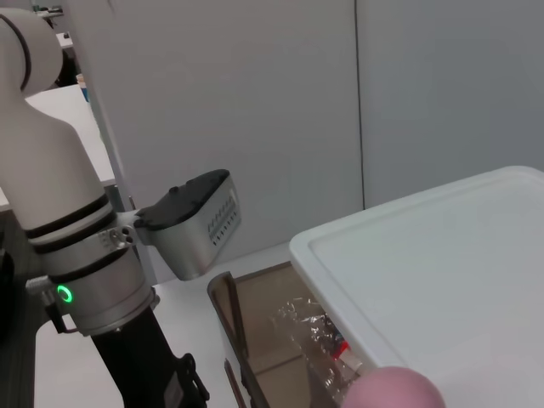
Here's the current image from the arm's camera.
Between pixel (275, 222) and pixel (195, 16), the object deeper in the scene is pixel (275, 222).
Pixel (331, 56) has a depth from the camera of 838 millimeters.
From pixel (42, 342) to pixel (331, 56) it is 597 millimeters.
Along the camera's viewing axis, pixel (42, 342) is 725 millimeters out.
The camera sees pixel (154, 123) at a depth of 773 millimeters.
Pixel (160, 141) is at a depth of 790 millimeters.
